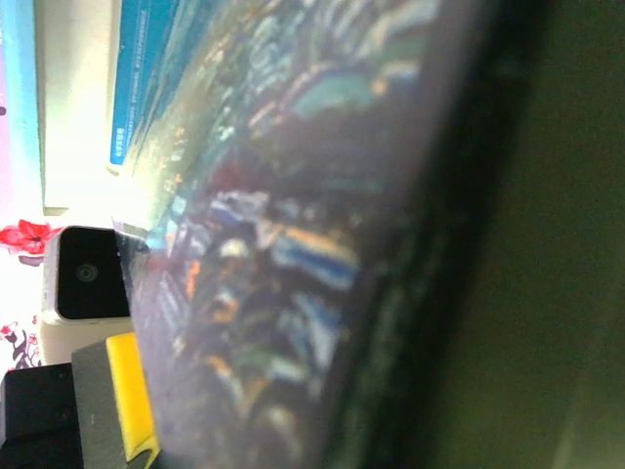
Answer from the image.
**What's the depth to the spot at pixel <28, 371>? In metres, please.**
about 0.135 m

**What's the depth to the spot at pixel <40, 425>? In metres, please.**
about 0.127 m

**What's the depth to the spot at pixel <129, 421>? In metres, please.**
about 0.096 m

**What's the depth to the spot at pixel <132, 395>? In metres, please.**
about 0.099 m

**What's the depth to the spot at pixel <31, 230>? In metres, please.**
about 0.675 m

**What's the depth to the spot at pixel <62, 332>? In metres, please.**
about 0.160 m

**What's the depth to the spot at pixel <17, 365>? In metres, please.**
about 0.626 m

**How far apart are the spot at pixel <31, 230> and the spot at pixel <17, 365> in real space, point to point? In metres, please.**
about 0.232 m

